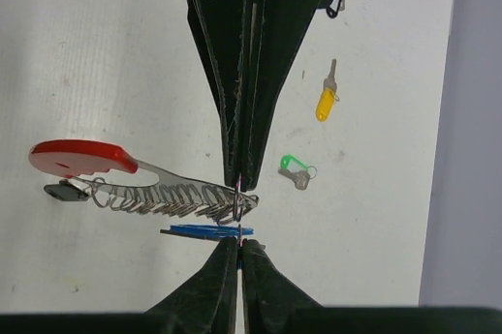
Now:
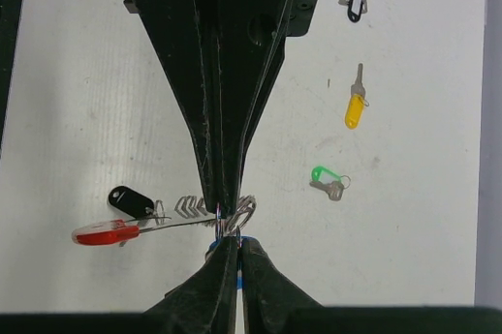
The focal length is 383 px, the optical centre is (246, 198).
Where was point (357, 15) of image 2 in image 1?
[334, 12]
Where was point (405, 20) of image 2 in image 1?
[378, 22]
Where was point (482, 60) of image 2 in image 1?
[444, 69]
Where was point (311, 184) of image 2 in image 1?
[279, 171]
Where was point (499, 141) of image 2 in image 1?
[453, 147]
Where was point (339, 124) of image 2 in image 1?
[310, 116]
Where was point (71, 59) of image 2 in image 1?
[46, 20]
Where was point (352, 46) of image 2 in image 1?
[327, 41]
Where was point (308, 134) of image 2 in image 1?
[280, 122]
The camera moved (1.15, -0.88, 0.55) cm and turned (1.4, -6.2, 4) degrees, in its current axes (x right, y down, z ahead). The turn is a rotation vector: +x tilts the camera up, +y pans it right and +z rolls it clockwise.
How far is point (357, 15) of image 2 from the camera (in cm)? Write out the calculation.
In image 1: (334, 12)
Lens distortion: small
Corrected for the turn = (334, 12) rotated by (-1.4, 6.2, -4) degrees = (364, 11)
Parallax in x = 364 - 357 = 7 px, too small to triangulate
Estimated depth: about 52.4 cm
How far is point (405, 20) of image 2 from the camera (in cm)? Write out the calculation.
In image 1: (378, 22)
Lens distortion: small
Corrected for the turn = (378, 22) rotated by (-1.4, 6.2, -4) degrees = (412, 16)
Parallax in x = 412 - 405 = 7 px, too small to triangulate
Estimated depth: about 57.5 cm
